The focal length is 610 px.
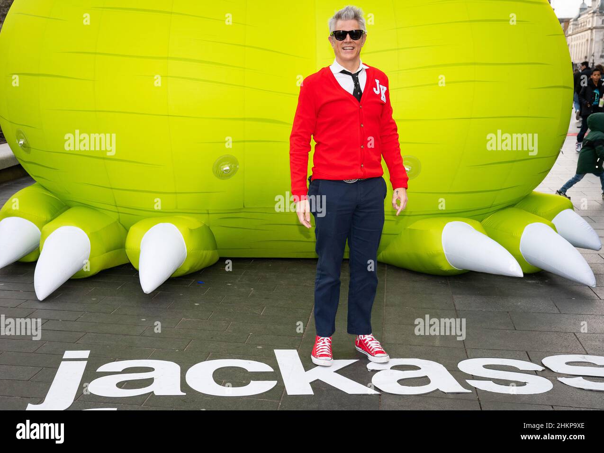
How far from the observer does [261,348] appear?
370 centimetres

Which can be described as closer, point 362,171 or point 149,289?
point 362,171

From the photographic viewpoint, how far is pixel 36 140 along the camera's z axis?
4.73m

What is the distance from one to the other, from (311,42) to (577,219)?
104 inches

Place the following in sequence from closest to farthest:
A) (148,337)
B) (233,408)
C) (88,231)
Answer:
(233,408) < (148,337) < (88,231)

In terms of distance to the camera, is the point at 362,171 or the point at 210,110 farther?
the point at 210,110

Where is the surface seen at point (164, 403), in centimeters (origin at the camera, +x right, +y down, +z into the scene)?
(-69, 89, 306)

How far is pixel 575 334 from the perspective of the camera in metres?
3.93

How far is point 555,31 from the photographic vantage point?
472 centimetres

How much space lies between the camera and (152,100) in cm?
434

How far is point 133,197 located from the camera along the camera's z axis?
4.62m

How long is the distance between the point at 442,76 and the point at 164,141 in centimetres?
206

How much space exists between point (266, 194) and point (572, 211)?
2598 mm

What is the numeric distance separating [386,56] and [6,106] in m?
3.04

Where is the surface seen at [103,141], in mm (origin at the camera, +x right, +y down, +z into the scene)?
(-1464, -626, 4453)

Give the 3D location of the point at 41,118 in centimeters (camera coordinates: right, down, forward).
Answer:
(-197, -82, 458)

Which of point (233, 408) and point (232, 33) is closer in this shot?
point (233, 408)

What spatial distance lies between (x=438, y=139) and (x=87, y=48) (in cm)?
263

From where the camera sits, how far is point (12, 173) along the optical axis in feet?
32.4

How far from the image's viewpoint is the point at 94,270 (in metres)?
4.71

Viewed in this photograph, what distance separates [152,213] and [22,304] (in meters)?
1.13

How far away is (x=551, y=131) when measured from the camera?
4.70m

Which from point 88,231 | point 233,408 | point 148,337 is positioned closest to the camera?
point 233,408
